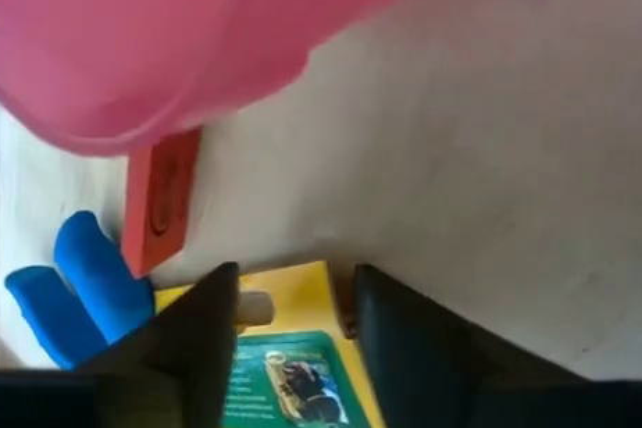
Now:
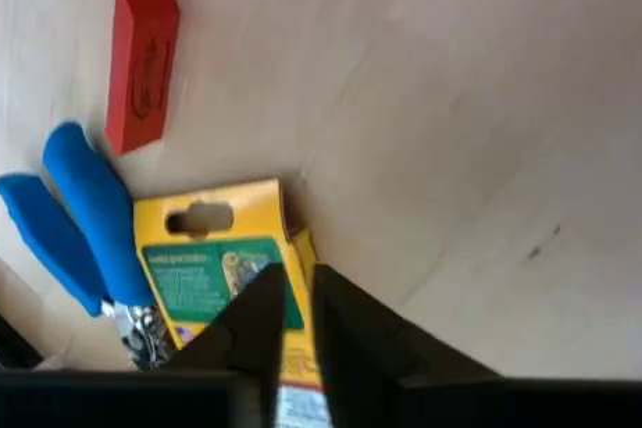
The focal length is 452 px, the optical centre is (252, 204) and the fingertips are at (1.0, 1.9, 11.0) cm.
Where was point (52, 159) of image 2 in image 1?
[63, 253]
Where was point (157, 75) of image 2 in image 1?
[178, 190]
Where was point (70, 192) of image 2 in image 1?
[83, 287]
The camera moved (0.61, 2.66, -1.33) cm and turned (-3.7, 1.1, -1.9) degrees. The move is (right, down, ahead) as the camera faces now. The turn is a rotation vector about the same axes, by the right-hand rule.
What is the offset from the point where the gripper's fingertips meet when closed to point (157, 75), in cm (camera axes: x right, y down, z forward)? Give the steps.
Match in image 1: (178, 190)
Lens distortion: small
Corrected for the turn = (178, 190) rotated by (3.7, -1.1, 1.9) degrees = (170, 158)
Shift in y = 158 - 75 = 83 px
Pixels from centre = 158 - 204 = -46 px
Depth = (focal length * move down - pixels from centre * move ahead) / shift = (452 * 2.66 - (-46) * (-1.33)) / 83 = (1202.32 - 61.18) / 83 = 1141.14 / 83 = 13.7 cm
Right of the camera = (x - centre x) * depth / focal length = (157 - 252) * 13.7 / 452 = -2.9 cm
Down from the camera = (y - centre y) * depth / focal length = (75 - 204) * 13.7 / 452 = -3.9 cm
Offset = (right, down, depth) - fingertips = (-2.9, -3.9, 13.7) - (1.0, 1.9, 11.0) = (-3.9, -5.8, 2.7) cm
Between the fingers? no
